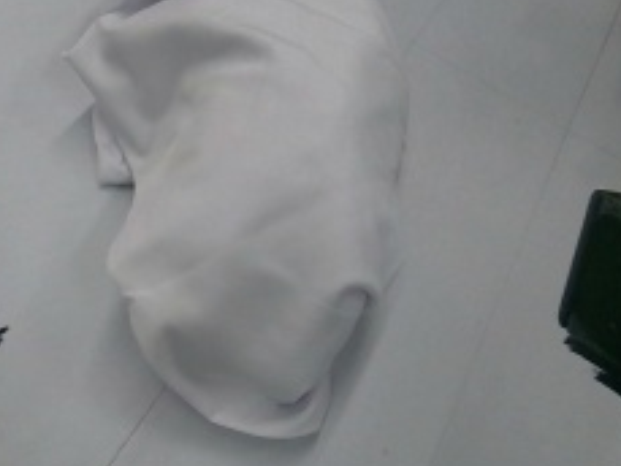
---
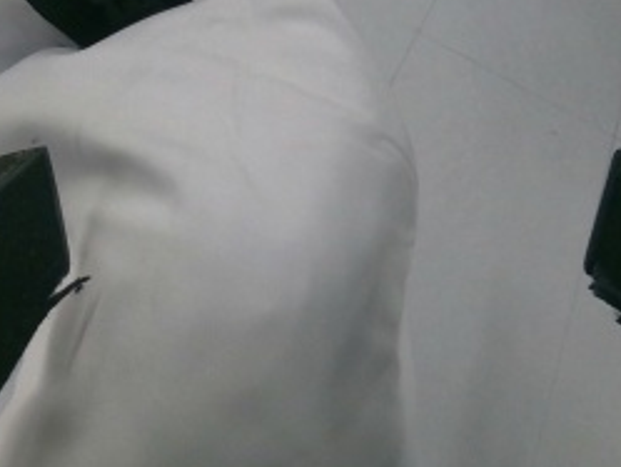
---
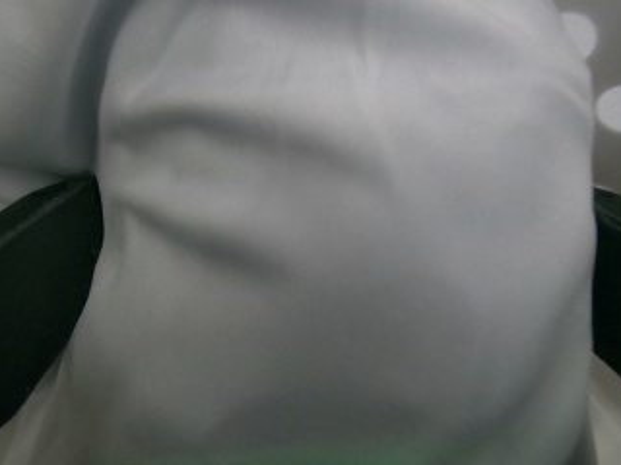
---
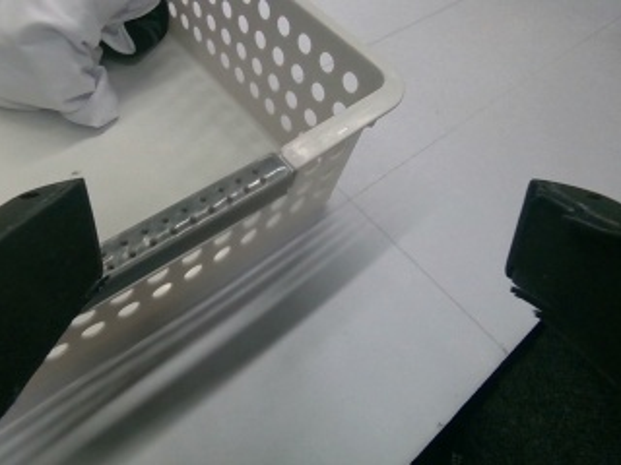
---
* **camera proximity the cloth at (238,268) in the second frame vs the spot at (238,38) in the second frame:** The cloth at (238,268) in the second frame.
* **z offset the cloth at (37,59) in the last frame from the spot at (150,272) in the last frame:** 7 cm.
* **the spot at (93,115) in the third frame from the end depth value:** 10 cm.
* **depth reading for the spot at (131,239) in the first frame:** 18 cm.
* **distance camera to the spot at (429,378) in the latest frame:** 19 cm.
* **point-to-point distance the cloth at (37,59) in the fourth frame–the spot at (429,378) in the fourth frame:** 24 cm.
